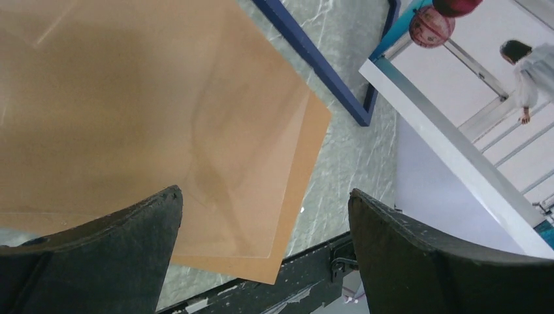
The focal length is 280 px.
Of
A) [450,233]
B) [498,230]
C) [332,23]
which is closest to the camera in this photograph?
[332,23]

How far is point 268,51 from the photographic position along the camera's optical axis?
0.384m

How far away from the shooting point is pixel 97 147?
0.805ft

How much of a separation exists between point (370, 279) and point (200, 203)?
0.247 m

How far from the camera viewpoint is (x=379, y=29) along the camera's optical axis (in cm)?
64.0

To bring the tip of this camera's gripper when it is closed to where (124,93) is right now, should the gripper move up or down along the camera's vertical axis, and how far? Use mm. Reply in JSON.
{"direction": "up", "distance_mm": 78}

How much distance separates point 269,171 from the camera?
40.4cm

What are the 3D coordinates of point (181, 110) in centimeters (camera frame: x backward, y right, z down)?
(-30.0, -10.1, -5.2)

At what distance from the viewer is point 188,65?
302 millimetres

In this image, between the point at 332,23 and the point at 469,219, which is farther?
the point at 469,219

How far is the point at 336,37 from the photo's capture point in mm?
513

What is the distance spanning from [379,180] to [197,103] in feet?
1.729

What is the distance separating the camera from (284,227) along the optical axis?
43.8 cm

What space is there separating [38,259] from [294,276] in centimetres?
45.5

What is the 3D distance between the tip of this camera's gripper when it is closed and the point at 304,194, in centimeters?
33.3

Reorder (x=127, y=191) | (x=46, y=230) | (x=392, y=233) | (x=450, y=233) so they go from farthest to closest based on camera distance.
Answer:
(x=450, y=233) > (x=127, y=191) > (x=46, y=230) > (x=392, y=233)

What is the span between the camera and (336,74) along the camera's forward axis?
1.596 feet

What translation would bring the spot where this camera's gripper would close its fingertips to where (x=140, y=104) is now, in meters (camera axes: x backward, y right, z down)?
(-0.119, -0.124, -0.070)

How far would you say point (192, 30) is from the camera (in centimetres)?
30.1

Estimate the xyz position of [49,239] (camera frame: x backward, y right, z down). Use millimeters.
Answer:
(-80, -65, 23)

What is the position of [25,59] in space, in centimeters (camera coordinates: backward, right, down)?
(-20.7, -18.6, -7.4)

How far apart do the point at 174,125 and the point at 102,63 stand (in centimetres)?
8.4

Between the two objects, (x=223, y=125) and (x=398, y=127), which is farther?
(x=398, y=127)

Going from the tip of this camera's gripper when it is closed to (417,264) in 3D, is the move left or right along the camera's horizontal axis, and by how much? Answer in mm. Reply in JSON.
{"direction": "right", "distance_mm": 44}

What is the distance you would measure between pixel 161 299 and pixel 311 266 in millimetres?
279

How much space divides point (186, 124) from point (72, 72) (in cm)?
10.9

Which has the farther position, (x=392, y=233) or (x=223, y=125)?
(x=223, y=125)
